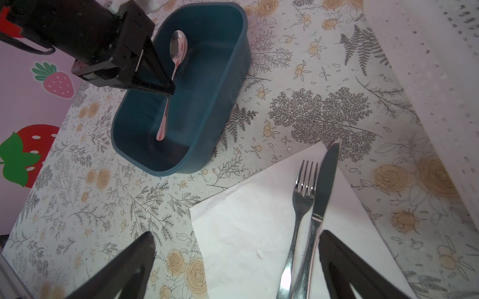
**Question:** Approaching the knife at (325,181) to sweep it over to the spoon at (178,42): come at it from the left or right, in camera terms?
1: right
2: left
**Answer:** 1

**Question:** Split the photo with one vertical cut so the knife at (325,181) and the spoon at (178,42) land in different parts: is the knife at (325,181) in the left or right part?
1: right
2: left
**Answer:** 1

